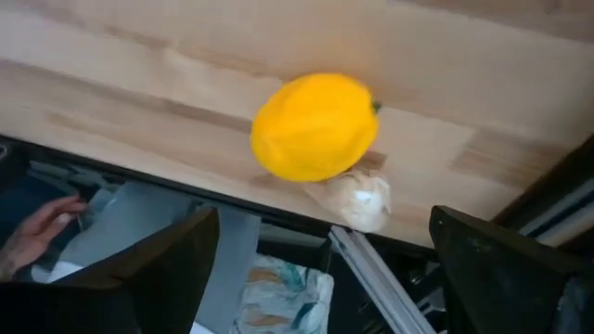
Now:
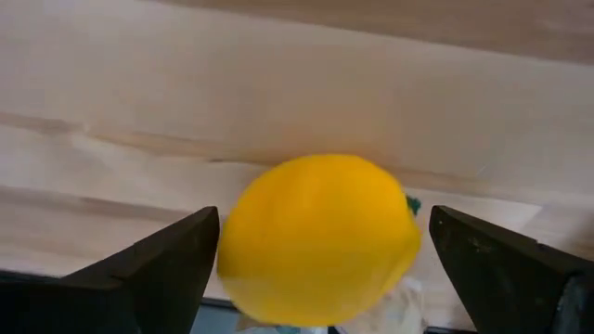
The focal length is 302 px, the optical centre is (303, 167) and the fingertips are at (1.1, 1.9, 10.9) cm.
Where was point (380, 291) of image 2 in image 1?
[346, 160]
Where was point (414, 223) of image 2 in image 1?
[374, 116]
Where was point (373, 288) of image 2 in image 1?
[341, 155]
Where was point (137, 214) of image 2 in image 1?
[203, 117]
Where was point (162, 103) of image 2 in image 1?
[229, 30]
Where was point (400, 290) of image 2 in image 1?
[370, 181]
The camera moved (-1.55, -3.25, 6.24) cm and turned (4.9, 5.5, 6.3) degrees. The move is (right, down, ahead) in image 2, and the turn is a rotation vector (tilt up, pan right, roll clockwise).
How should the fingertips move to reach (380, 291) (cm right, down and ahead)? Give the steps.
Same point in image 1: (346, 160)
Lens distortion: small
With the camera's turn undone = (346, 160) rotated by (-4.9, -5.5, -6.3) degrees = (317, 183)
Disparity in y = 183 − 291 = -108 px
Pixels from centre = 183 − 167 = 16 px
Depth = (focal length × move down − pixels from centre × move ahead) ÷ disparity = (302 × (-3.25) − 16 × 6.24) ÷ (-108) = (-981.5 − 99.84) ÷ (-108) = -1081.34 ÷ (-108) = 10.0 cm
Right of the camera = (x − centre x) × depth ÷ focal length = (380 − 303) × 10.0 ÷ 302 = 2.5 cm
Down from the camera = (y − centre y) × depth ÷ focal length = (291 − 167) × 10.0 ÷ 302 = 4.1 cm
Offset = (right, down, depth) − fingertips = (2.5, 4.1, 10.0) − (1.1, 1.9, 10.9) = (1.4, 2.2, -0.9) cm
Between the fingers? no
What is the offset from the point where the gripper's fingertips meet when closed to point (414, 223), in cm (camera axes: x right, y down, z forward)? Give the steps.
Same point in image 1: (374, 116)
Lens distortion: small
With the camera's turn undone = (374, 116) rotated by (-4.9, -5.5, -6.3) degrees = (339, 137)
Disparity in y = 137 − 223 = -86 px
Pixels from centre = 137 − 167 = -30 px
Depth = (focal length × move down − pixels from centre × move ahead) ÷ disparity = (302 × (-3.25) − (-30) × 6.24) ÷ (-86) = (-981.5 − (-187.2)) ÷ (-86) = -794.3 ÷ (-86) = 9.2 cm
Right of the camera = (x − centre x) × depth ÷ focal length = (414 − 303) × 9.2 ÷ 302 = 3.4 cm
Down from the camera = (y − centre y) × depth ÷ focal length = (223 − 167) × 9.2 ÷ 302 = 1.7 cm
Offset = (right, down, depth) − fingertips = (3.4, 1.7, 9.2) − (1.1, 1.9, 10.9) = (2.3, -0.2, -1.7) cm
Between the fingers? maybe
